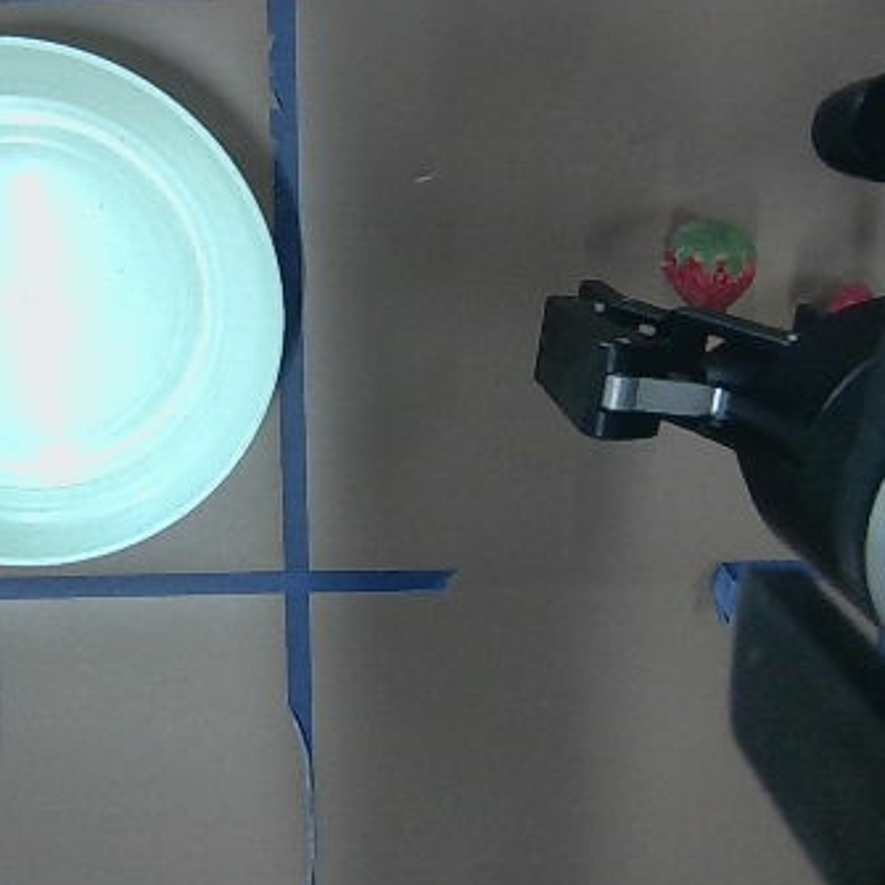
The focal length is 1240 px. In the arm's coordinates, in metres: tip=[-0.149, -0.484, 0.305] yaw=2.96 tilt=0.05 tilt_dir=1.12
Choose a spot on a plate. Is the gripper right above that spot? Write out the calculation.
Plate: pixel (6, 281)
Where the gripper would land: (331, 203)
Gap right in the image: about -0.122 m
Gap up in the image: about -0.027 m
Image right, in the arm's axes = (cos(yaw), sin(yaw)) = (cos(2.96), sin(2.96)) = (-0.984, 0.181)
Image up, in the arm's axes = (-sin(yaw), cos(yaw)) = (-0.181, -0.984)
Move = gap right * image right + gap up * image up = -0.122 * (-0.984, 0.181) + (-0.027) * (-0.181, -0.984) = (0.125, 0.004) m
Target = tip + move = (-0.149, -0.484) + (0.125, 0.004) = (-0.024, -0.480) m
Length of the move = sqrt(0.125^2 + 0.004^2) = 0.125 m
Lined up (within 0.02 m)? 0.125 >= 0.02, so no
